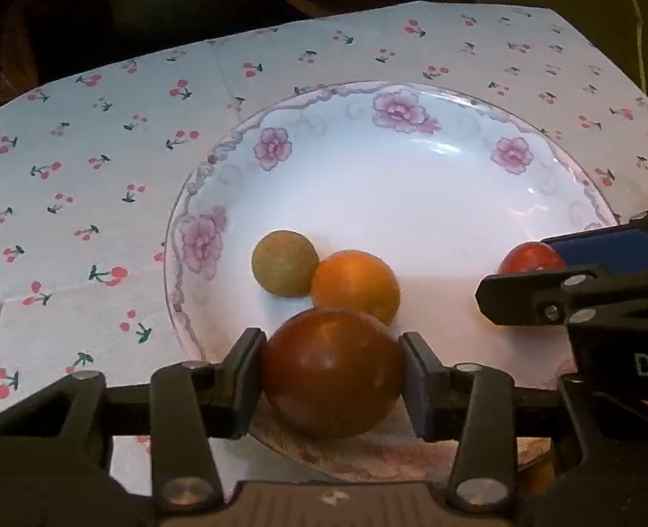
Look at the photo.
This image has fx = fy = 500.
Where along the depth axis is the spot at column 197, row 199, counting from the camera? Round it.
20 centimetres
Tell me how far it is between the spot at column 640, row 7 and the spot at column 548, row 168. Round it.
32 centimetres
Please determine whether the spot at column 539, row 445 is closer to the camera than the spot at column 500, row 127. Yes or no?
yes
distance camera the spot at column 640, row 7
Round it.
36 centimetres
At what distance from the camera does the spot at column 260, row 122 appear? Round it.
22 centimetres
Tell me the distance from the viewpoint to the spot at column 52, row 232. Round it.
22 centimetres
